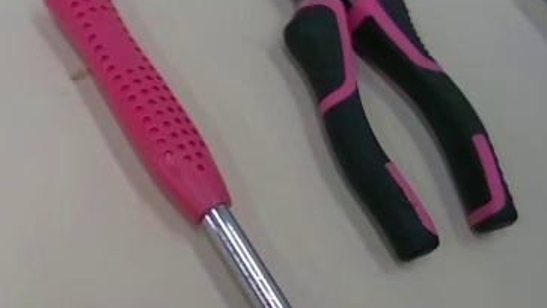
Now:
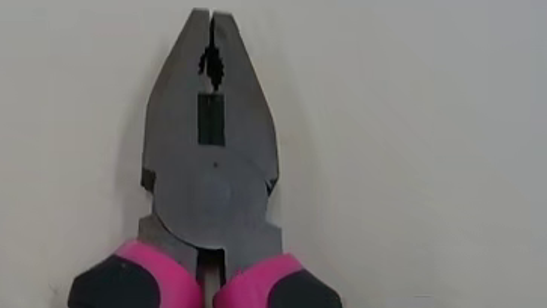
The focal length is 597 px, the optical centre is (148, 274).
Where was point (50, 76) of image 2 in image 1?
out of view
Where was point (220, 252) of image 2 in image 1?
out of view
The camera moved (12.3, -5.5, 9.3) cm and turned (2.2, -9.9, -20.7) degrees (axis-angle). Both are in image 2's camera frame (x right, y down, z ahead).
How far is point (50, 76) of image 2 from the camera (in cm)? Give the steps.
In image 1: out of view, so can't triangulate
Depth by eye ~ 13.8 cm
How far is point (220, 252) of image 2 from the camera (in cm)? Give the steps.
In image 1: out of view, so can't triangulate
Depth by eye ~ 11.0 cm
